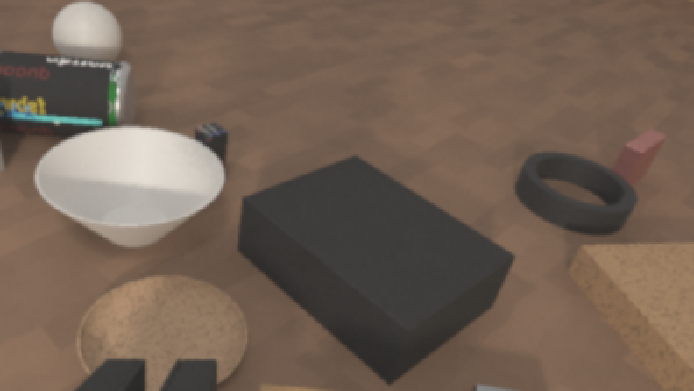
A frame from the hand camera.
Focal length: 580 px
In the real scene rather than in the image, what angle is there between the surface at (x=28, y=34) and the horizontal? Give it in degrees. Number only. 0
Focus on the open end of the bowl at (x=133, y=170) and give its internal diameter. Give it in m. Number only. 0.116
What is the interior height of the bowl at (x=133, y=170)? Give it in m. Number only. 0.044
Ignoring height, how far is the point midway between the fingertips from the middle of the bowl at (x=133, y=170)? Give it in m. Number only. 0.232
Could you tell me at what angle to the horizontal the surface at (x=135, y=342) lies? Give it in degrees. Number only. 0
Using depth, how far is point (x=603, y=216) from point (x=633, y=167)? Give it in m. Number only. 0.091
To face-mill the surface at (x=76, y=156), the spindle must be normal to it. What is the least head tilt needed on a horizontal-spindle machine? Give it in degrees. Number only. 38
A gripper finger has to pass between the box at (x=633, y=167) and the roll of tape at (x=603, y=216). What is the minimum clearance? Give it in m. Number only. 0.011
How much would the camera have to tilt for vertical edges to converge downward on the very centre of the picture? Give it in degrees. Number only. 57
